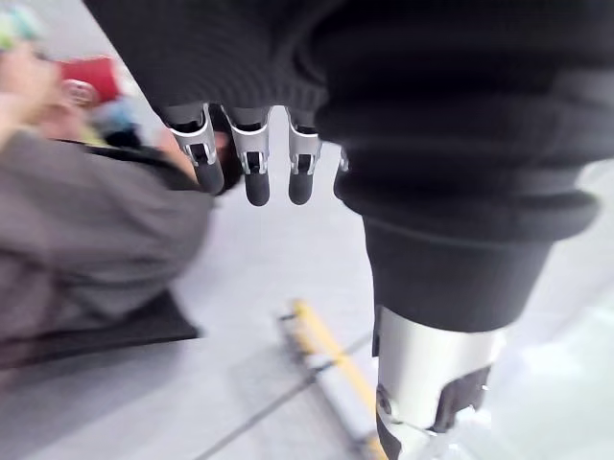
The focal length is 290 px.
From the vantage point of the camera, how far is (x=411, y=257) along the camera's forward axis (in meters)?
0.126

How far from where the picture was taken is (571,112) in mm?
54

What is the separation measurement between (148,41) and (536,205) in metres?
0.119

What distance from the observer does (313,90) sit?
8.1 centimetres

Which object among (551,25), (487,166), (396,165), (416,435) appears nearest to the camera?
(551,25)

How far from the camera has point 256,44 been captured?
0.066 meters

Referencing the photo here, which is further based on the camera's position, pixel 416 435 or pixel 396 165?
pixel 416 435

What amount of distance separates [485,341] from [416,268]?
0.059 meters

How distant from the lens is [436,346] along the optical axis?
0.150 metres

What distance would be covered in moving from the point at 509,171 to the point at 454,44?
31mm

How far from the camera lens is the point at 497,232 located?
0.097 metres

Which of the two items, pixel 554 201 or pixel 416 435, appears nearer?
pixel 554 201

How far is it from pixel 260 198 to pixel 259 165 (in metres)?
0.045

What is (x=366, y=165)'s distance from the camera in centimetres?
9.2

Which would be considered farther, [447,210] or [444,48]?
[447,210]

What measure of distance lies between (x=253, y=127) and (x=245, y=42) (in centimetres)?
7.0

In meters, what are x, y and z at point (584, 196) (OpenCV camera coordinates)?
(0.092, -0.014, 0.096)

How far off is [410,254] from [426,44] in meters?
0.087

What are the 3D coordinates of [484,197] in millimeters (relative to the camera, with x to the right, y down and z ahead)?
(56, -14, 94)

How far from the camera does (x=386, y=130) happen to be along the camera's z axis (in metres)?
0.073

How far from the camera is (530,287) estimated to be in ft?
0.418

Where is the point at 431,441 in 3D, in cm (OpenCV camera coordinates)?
(8.1, 13.8, 19.6)

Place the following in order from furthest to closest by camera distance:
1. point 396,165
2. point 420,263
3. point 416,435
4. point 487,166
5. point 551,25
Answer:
point 416,435 → point 420,263 → point 396,165 → point 487,166 → point 551,25
